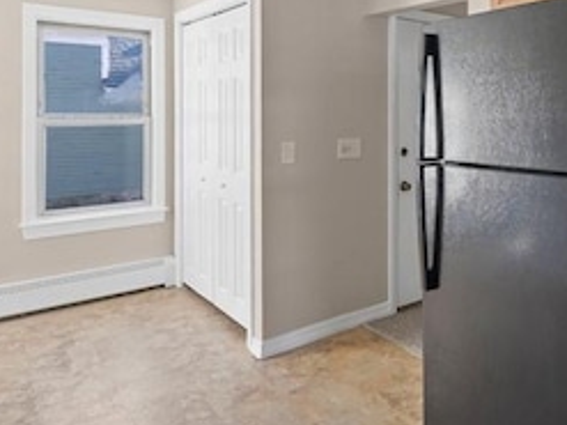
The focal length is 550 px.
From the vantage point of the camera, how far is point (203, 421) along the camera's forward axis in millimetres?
2851

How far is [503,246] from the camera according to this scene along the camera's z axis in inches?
62.3

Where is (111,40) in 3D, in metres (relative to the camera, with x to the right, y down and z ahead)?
(-1.20, -1.30, 4.42)

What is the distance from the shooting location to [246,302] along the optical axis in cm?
368

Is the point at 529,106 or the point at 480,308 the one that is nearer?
the point at 529,106

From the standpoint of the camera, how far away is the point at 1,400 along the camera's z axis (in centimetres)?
325

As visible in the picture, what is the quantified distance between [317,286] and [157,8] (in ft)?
8.05

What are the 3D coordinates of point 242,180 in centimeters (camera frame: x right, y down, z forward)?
(-20, -22, 358)

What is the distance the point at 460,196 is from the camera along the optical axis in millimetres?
1724

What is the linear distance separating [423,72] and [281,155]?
5.16 ft

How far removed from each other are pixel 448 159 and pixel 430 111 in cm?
19

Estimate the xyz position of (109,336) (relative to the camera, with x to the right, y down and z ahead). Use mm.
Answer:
(-978, 719, 3924)

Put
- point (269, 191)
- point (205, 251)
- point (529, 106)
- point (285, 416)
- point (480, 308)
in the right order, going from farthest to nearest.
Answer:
point (205, 251)
point (269, 191)
point (285, 416)
point (480, 308)
point (529, 106)

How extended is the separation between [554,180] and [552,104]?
0.21 m

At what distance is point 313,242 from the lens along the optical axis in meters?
3.50

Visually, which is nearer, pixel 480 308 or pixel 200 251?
pixel 480 308

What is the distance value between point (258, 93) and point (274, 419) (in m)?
1.68

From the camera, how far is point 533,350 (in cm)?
153

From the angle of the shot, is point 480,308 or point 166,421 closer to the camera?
point 480,308

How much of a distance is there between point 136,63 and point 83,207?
1.13m

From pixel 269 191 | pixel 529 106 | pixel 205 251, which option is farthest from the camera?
pixel 205 251

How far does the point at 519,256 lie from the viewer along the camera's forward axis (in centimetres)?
153

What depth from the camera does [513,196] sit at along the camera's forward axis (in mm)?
1524
